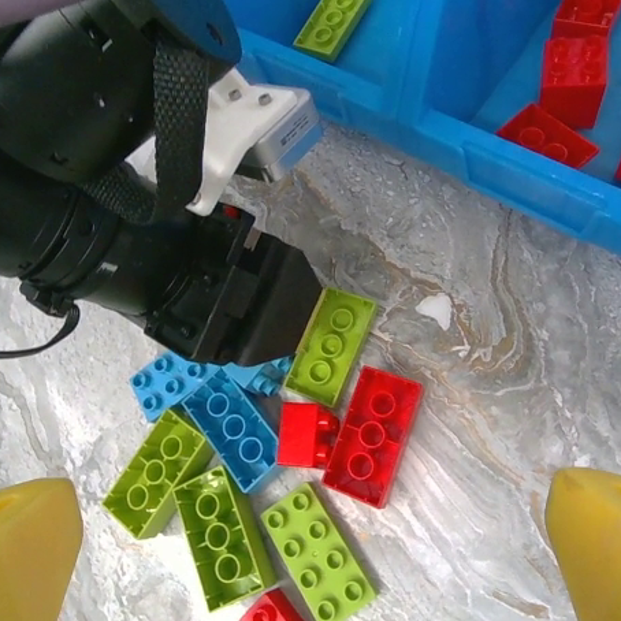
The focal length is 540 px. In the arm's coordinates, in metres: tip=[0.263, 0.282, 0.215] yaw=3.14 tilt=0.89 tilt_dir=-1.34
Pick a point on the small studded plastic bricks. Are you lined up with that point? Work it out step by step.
Small studded plastic bricks: at (371, 432)
Spot straight below the gripper: (422, 519)
Gap right in the image: about -0.020 m
Gap up in the image: about 0.042 m
Image right, in the arm's axes = (cos(yaw), sin(yaw)) = (cos(3.14), sin(3.14)) = (-1.000, 0.002)
Image up, in the arm's axes = (-sin(yaw), cos(yaw)) = (-0.002, -1.000)
Move = gap right * image right + gap up * image up = -0.020 * (-1.000, 0.002) + 0.042 * (-0.002, -1.000) = (0.020, -0.042) m
Goal = tip + move = (0.263, 0.282) + (0.020, -0.042) = (0.283, 0.240) m
Length of the move = sqrt(0.020^2 + (-0.042)^2) = 0.047 m
Lined up (within 0.02 m)? 0.047 >= 0.02, so no
